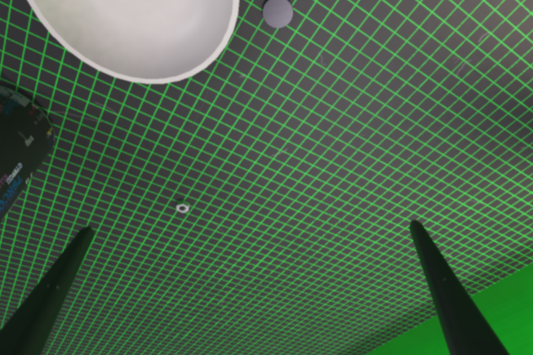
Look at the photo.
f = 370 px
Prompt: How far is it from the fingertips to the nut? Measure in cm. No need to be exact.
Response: 24 cm

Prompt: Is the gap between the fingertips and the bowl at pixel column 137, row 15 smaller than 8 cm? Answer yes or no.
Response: no

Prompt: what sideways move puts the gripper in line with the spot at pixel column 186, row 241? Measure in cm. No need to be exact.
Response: 8 cm to the left

